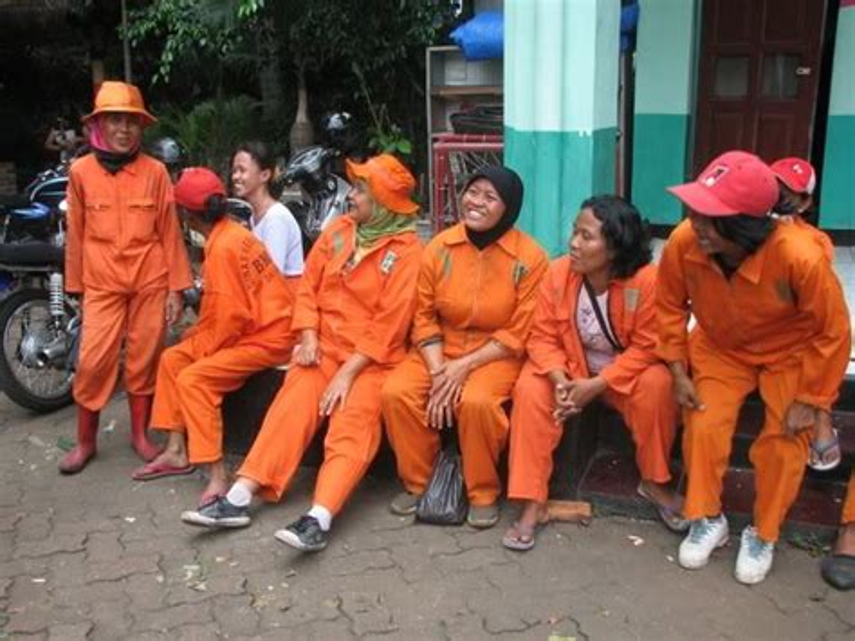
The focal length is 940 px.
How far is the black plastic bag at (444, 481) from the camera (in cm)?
366.2
